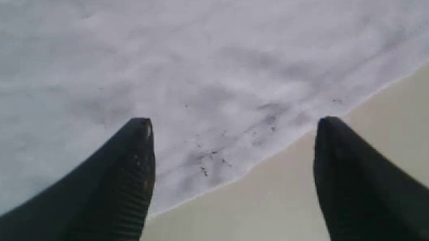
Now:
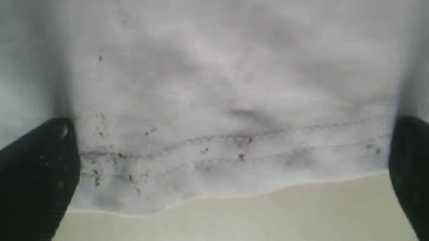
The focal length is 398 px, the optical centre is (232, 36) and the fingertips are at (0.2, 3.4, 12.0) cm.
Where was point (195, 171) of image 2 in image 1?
[253, 147]
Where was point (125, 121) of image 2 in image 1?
[209, 133]
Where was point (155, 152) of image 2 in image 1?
[230, 143]
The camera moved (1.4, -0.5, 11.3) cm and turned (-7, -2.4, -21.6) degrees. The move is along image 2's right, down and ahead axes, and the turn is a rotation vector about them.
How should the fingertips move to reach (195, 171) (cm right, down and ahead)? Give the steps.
In image 1: (253, 147)
Lens distortion: small
With the camera's turn undone = (253, 147) rotated by (7, 2.4, 21.6) degrees = (236, 100)
Disparity in y = 100 − 171 = -71 px
Pixels from centre = 100 − 36 = 64 px
Depth = (focal length × move down − pixels from centre × move ahead) ÷ disparity = (398 × (-0.5) − 64 × 11.3) ÷ (-71) = (-199 − 723.2) ÷ (-71) = -922.2 ÷ (-71) = 13.0 cm
Right of the camera = (x − centre x) × depth ÷ focal length = (195 − 232) × 13.0 ÷ 398 = -1.2 cm
Down from the camera = (y − centre y) × depth ÷ focal length = (171 − 36) × 13.0 ÷ 398 = 4.4 cm
From the fingertips = (right, down, depth) − fingertips = (-1.2, 4.4, 13.0) − (0.2, 3.4, 12.0) = (-1.4, 1.0, 1.0) cm
Would closing now pinch that exact spot? maybe
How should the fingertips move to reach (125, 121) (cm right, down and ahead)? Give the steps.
In image 1: (209, 133)
Lens distortion: small
With the camera's turn undone = (209, 133) rotated by (7, 2.4, 21.6) degrees = (201, 72)
Disparity in x = 201 − 125 = 76 px
Pixels from centre = 201 − 232 = -31 px
Depth = (focal length × move right − pixels from centre × move ahead) ÷ disparity = (398 × 1.4 − (-31) × 11.3) ÷ 76 = (557.2 − (-350.3)) ÷ 76 = 907.5 ÷ 76 = 11.9 cm
Right of the camera = (x − centre x) × depth ÷ focal length = (125 − 232) × 11.9 ÷ 398 = -3.2 cm
Down from the camera = (y − centre y) × depth ÷ focal length = (121 − 36) × 11.9 ÷ 398 = 2.5 cm
From the fingertips = (right, down, depth) − fingertips = (-3.2, 2.5, 11.9) − (0.2, 3.4, 12.0) = (-3.4, -0.9, -0.1) cm
Would closing now pinch that exact spot? maybe
